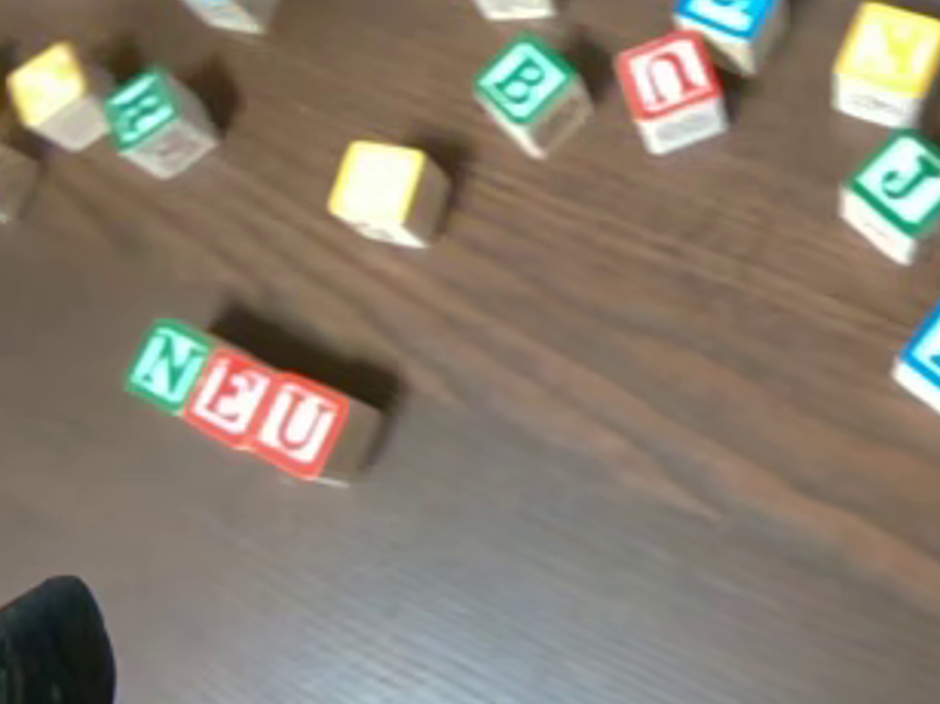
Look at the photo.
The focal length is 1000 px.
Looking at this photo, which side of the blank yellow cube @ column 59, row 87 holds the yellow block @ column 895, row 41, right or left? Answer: Right.
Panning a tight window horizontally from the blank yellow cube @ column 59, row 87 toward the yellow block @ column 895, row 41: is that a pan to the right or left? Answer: Right.
